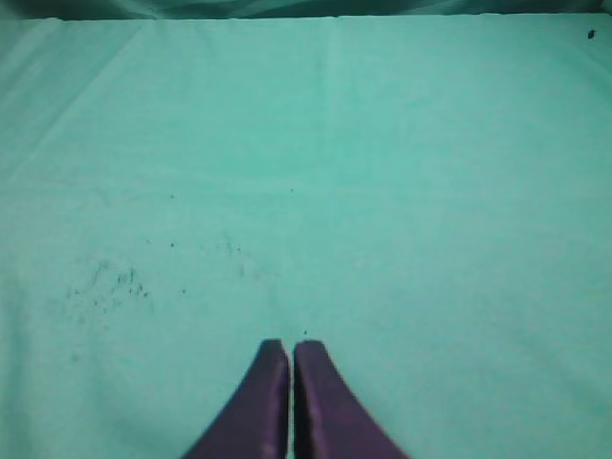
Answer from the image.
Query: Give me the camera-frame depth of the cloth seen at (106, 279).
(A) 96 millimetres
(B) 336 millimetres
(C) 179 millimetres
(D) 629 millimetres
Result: (B)
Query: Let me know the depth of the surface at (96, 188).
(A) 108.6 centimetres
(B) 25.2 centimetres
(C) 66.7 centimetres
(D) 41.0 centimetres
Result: (D)
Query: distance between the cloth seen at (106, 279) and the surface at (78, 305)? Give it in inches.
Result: 0.9 inches
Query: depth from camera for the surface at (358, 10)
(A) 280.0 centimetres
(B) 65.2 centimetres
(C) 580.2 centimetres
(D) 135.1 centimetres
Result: (B)
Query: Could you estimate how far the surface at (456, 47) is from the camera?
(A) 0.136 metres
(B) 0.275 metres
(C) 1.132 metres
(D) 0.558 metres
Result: (D)
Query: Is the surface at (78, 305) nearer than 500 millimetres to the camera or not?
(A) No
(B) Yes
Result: (B)
